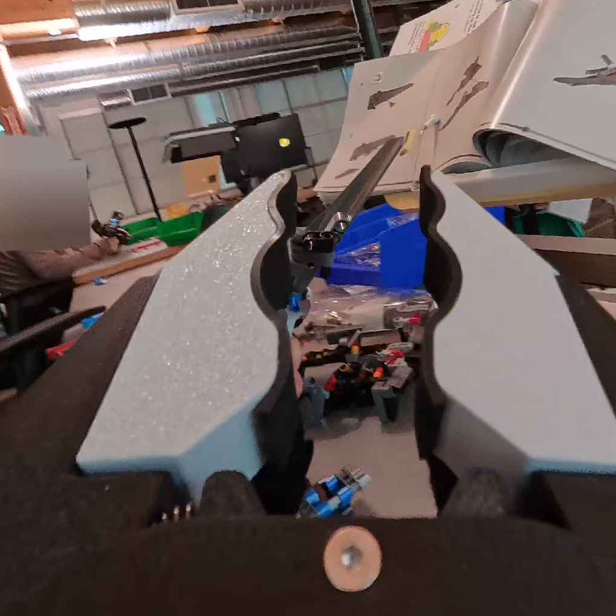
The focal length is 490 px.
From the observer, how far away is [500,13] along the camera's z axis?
429 millimetres

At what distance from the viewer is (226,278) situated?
9.4cm

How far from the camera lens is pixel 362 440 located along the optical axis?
0.419 metres

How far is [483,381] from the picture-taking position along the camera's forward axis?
0.073 m

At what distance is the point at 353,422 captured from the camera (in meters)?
0.450

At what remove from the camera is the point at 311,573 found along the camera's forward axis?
5.4cm

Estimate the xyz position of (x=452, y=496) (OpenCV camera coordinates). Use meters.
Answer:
(0.018, 0.022, 0.063)

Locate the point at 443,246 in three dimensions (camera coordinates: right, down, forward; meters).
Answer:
(0.029, -0.013, 0.098)

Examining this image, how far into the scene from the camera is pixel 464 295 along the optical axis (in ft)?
0.284

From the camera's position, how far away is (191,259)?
0.099m

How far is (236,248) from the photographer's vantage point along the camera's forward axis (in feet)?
0.329

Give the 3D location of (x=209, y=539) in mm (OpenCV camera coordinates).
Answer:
(-10, 23, 57)
